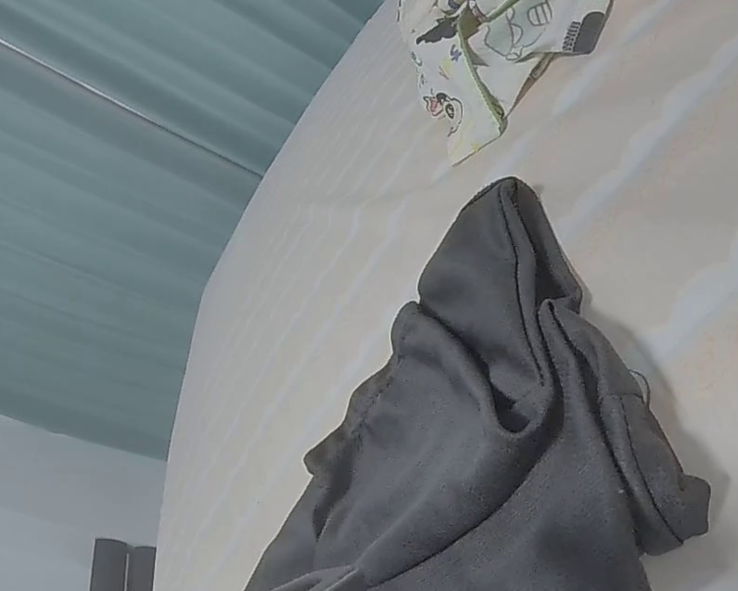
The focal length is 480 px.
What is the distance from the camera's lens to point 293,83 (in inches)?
61.46

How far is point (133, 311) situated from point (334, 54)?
1.245 m

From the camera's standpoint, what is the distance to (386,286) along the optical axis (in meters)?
0.339

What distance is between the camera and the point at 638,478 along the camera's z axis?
0.338 ft

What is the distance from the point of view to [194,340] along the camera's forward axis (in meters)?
1.337

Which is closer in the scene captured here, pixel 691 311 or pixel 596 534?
pixel 596 534

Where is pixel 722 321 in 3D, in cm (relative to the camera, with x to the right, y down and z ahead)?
(10.2, 0.7, 11.5)

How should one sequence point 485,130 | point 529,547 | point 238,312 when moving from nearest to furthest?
1. point 529,547
2. point 485,130
3. point 238,312

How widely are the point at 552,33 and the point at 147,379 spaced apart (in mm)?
2315

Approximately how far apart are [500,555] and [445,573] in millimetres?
33

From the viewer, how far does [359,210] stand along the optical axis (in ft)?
1.513

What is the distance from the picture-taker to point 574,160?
0.688 ft

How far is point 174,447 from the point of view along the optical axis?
3.462 ft

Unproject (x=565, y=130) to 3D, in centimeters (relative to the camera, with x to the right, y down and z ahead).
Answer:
(9.5, -8.7, 22.7)

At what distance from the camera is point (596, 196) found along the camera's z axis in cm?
18.7

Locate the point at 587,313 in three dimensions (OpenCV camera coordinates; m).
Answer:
(0.080, 0.006, 0.168)

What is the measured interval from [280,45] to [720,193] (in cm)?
159.6

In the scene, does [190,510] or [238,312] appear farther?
[238,312]

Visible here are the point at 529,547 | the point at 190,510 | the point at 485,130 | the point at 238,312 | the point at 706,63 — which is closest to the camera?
the point at 529,547

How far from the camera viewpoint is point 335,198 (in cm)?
55.6

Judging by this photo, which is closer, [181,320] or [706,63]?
[706,63]

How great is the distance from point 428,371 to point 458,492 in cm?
7.2

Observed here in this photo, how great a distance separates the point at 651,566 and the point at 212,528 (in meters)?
0.550
